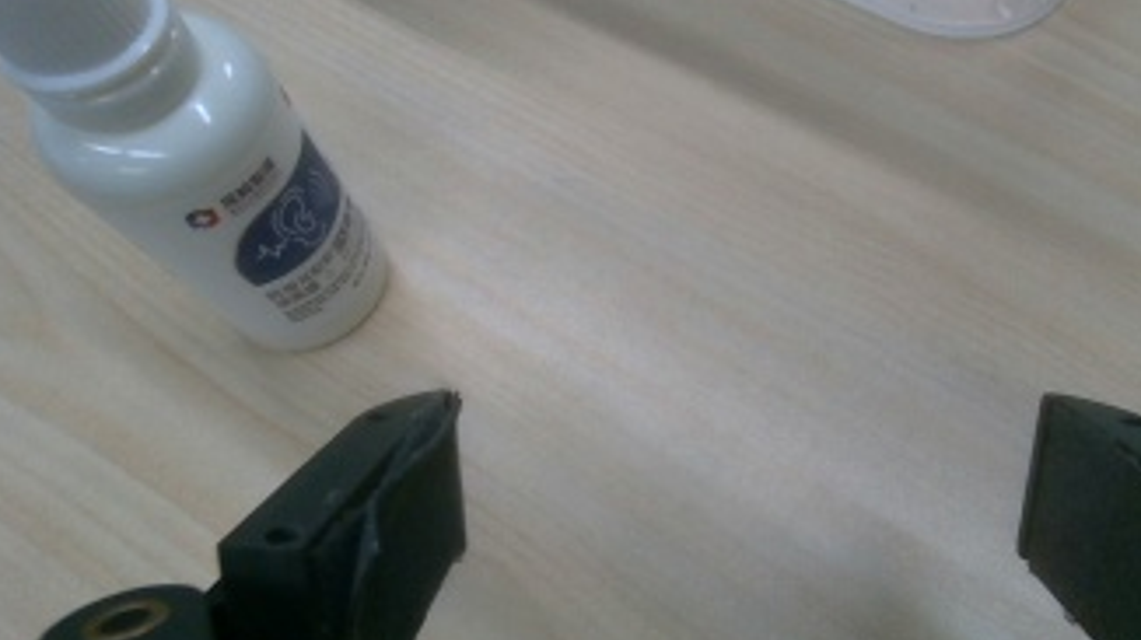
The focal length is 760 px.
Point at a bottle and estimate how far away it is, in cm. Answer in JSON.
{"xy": [190, 173], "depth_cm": 9.6}
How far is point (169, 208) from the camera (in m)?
0.098
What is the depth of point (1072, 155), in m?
0.157
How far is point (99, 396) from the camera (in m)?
0.136
